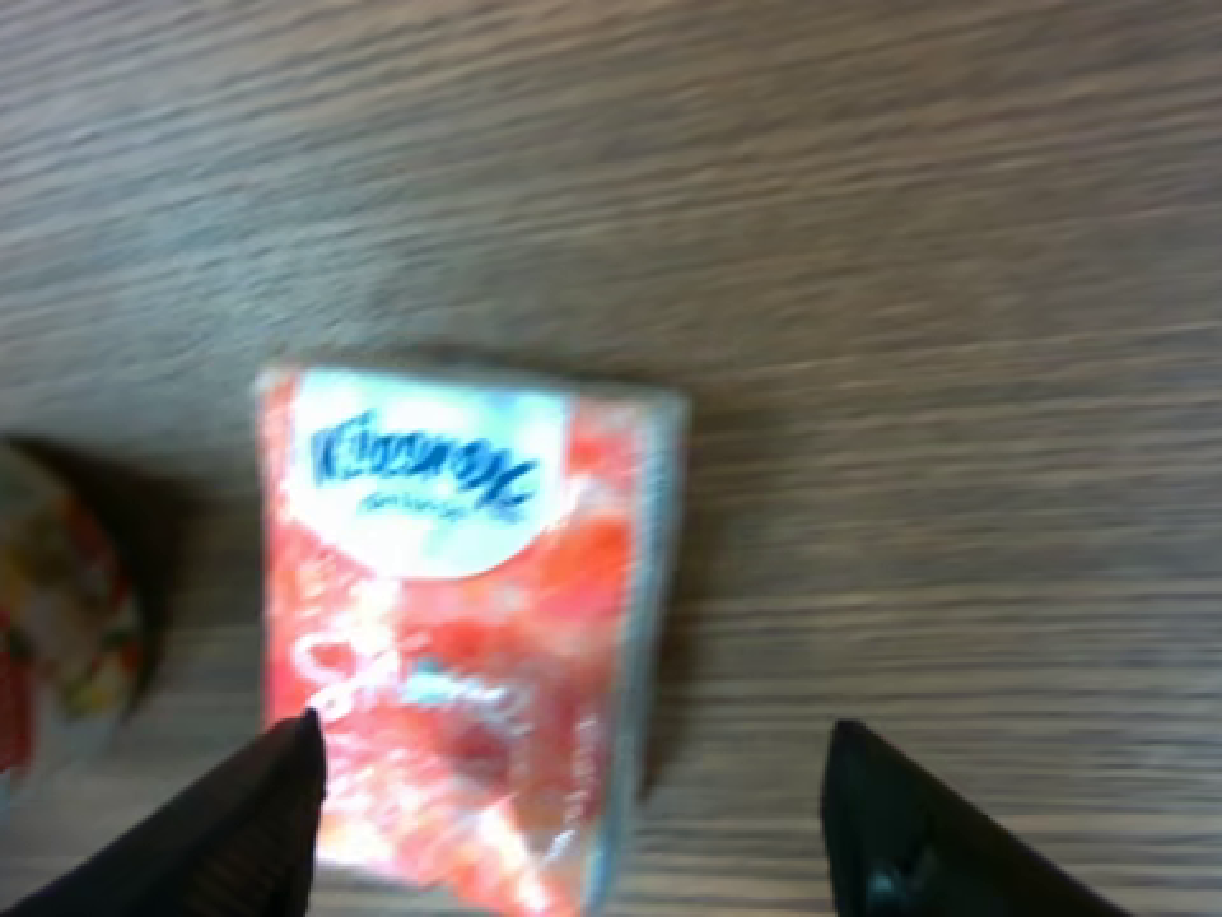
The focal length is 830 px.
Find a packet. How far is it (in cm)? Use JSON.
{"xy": [469, 487], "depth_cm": 10.2}
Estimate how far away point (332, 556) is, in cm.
10.9
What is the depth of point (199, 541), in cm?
14.7
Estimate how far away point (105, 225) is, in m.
0.140
